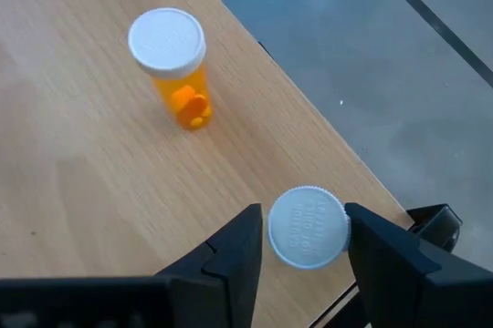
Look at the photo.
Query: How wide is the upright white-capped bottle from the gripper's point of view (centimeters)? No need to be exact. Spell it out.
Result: three centimetres
